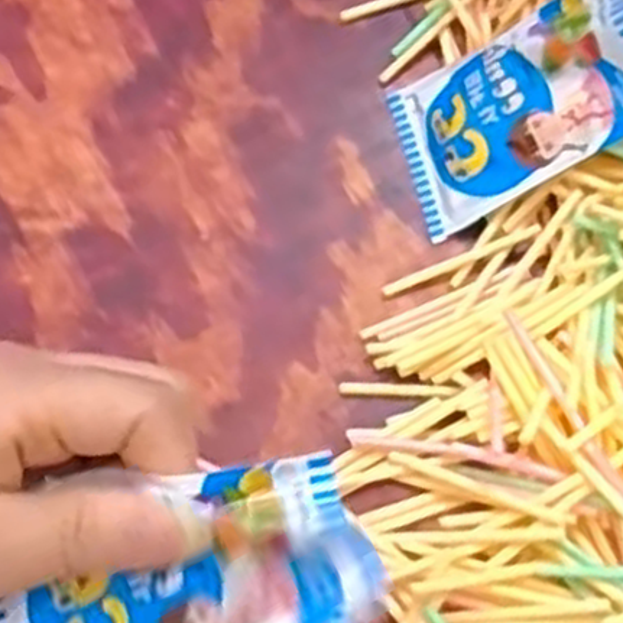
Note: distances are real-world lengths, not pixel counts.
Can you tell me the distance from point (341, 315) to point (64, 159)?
12.8cm

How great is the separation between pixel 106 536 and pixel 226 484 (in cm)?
3.2

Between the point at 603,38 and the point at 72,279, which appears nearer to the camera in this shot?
the point at 603,38

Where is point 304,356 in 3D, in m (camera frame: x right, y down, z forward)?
(-0.003, 0.016, 0.399)

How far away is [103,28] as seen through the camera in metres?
0.453

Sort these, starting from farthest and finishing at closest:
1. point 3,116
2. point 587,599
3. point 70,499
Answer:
point 3,116, point 587,599, point 70,499

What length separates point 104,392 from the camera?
0.268 meters

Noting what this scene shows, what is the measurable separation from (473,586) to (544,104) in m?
0.172

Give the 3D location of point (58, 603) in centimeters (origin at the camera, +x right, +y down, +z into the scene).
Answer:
(-6.4, 7.4, 28.0)

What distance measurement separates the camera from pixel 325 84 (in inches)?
17.25

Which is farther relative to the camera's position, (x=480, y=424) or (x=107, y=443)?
(x=480, y=424)

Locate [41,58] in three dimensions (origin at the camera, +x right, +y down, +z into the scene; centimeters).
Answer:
(-11.1, -10.4, 44.6)

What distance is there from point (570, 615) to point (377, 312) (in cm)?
12.5

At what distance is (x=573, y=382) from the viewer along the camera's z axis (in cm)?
35.8

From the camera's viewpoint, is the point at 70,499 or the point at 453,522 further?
the point at 453,522

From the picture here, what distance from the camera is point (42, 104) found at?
43.9cm

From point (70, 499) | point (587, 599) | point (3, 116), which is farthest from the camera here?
point (3, 116)

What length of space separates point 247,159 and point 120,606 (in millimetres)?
203

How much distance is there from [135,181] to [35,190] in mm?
39

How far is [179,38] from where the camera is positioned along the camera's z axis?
1.468 feet

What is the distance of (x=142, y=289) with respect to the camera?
1.350ft

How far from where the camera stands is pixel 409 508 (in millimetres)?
379

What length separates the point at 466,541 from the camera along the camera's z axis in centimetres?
36.4
